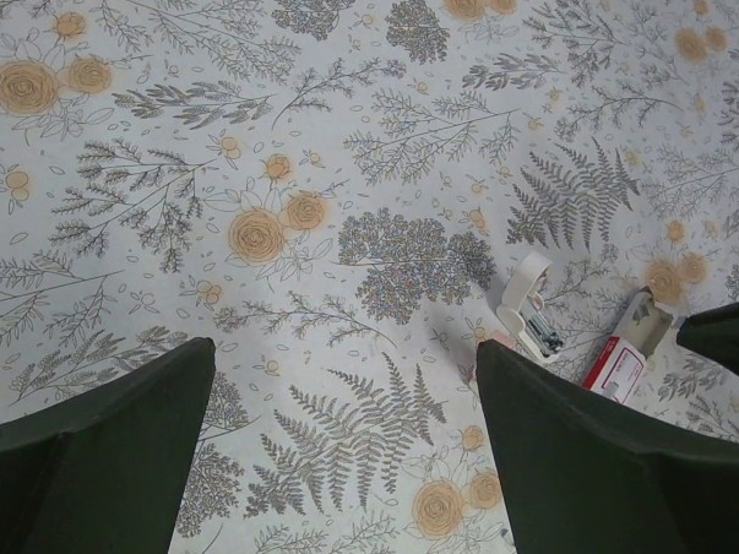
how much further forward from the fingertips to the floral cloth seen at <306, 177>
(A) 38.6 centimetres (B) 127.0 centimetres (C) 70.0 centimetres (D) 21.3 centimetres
(D)
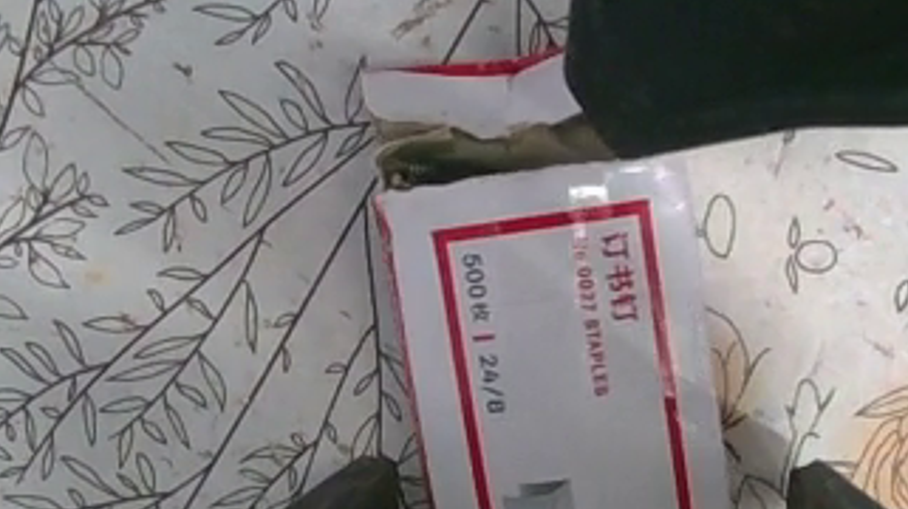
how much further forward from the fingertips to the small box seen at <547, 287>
0.7 centimetres
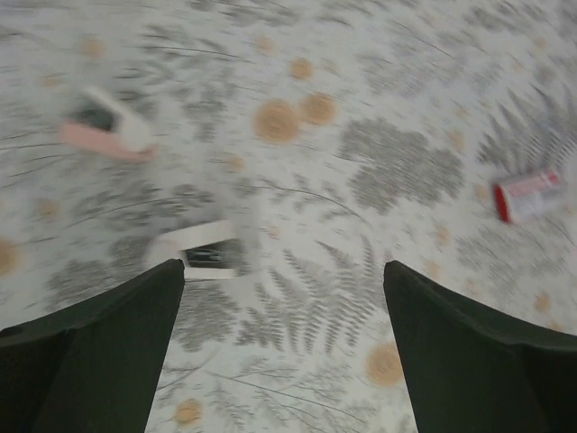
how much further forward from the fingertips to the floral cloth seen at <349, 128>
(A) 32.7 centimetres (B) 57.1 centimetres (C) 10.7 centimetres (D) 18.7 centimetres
(D)
